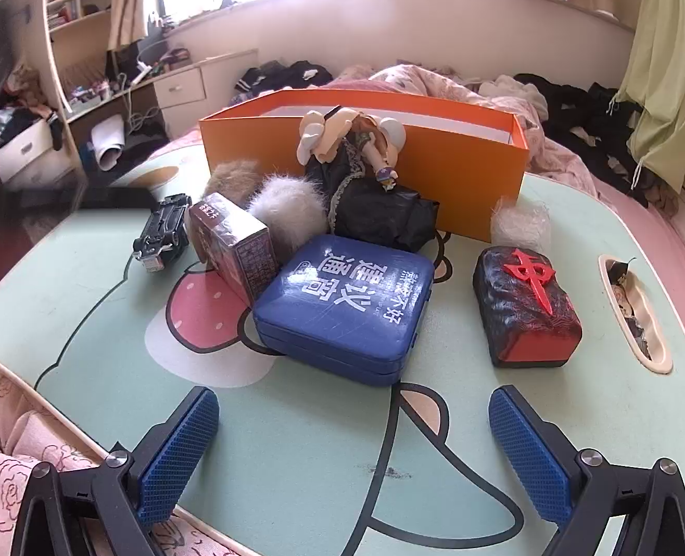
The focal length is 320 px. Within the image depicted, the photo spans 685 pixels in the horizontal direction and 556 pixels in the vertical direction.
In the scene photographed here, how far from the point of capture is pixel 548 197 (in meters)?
0.25

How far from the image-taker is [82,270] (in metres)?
0.19

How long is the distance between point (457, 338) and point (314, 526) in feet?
0.32

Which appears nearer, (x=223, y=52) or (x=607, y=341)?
(x=607, y=341)

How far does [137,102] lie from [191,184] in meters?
1.85

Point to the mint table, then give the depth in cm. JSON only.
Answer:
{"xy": [302, 490], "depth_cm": 8.9}

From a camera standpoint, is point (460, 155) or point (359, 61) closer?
point (460, 155)

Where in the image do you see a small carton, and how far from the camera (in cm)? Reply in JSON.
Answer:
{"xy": [234, 243], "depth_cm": 13.0}

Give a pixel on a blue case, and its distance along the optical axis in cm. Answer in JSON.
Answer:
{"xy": [349, 305], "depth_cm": 12.4}

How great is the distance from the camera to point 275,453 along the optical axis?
9.9 centimetres

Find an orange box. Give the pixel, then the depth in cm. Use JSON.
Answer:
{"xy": [437, 172], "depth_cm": 17.5}

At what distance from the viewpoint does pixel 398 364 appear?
109 millimetres

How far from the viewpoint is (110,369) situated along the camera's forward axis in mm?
126

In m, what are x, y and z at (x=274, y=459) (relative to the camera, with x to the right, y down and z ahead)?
(-0.025, 0.063, 0.098)

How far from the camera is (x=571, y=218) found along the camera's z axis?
0.22 metres

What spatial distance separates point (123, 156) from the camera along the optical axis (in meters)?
1.38

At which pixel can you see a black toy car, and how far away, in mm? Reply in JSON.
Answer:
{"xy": [162, 232], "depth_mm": 177}

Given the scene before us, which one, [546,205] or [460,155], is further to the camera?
[546,205]

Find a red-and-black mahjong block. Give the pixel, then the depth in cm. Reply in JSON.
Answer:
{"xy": [525, 305], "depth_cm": 11.2}

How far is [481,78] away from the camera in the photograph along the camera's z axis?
1.02 m

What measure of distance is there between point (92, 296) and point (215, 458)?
15.3 cm

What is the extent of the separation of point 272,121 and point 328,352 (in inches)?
6.38

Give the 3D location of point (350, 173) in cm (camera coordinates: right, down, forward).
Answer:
(0.4, -5.7, 16.7)
